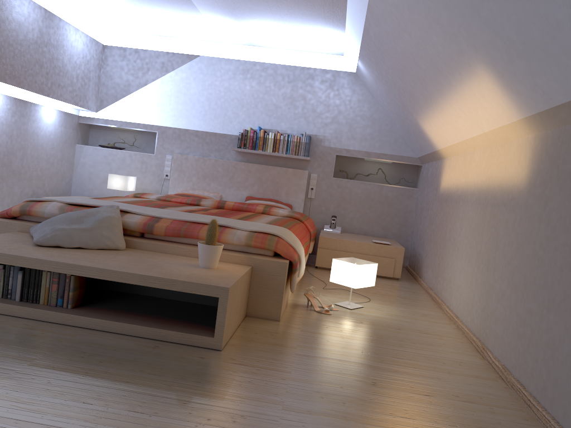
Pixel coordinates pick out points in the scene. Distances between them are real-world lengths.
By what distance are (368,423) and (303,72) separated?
4.74 metres

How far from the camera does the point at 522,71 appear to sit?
2219 mm

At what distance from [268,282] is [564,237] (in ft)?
5.16

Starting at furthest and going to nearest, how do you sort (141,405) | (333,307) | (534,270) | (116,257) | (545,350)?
(333,307) → (116,257) → (534,270) → (545,350) → (141,405)

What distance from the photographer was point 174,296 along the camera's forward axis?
115 inches

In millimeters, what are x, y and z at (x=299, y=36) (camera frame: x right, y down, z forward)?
(146, -1893, 5270)

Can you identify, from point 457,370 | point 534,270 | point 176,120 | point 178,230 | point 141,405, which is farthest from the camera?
point 176,120

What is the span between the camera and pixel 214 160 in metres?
5.92

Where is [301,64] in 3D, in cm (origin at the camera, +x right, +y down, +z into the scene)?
(19, -177, 585)

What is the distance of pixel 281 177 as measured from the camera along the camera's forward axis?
230 inches

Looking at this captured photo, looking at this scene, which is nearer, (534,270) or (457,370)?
(534,270)

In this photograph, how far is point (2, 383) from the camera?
174 centimetres

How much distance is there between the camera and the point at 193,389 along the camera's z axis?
1.88m

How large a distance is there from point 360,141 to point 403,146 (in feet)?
1.64

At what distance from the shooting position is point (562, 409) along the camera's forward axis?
189cm

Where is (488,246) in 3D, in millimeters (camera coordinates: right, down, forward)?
(1237, 196, 3018)

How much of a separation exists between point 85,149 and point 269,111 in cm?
236

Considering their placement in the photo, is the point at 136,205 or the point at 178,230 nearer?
the point at 178,230

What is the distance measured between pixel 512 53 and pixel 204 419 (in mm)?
1979

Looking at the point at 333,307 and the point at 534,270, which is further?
the point at 333,307

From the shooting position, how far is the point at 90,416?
1.60m

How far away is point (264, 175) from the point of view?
5.86 m

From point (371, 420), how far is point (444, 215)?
9.21 ft
